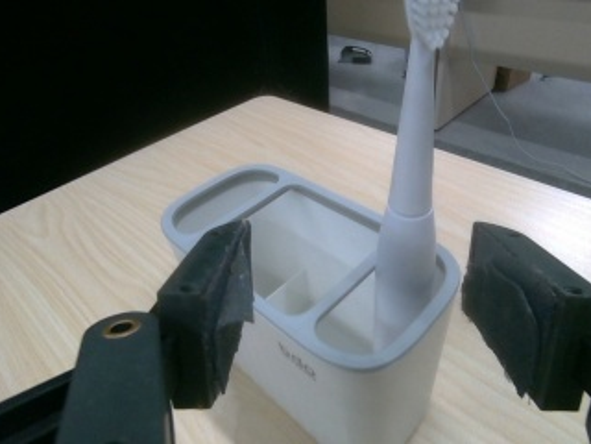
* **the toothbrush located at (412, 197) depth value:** 13.2 centimeters
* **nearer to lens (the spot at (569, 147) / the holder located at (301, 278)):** the holder located at (301, 278)
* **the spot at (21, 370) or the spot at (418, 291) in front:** the spot at (418, 291)
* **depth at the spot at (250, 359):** 22.7 centimeters
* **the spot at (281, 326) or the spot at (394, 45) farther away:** the spot at (394, 45)
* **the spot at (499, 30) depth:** 125.9 centimeters
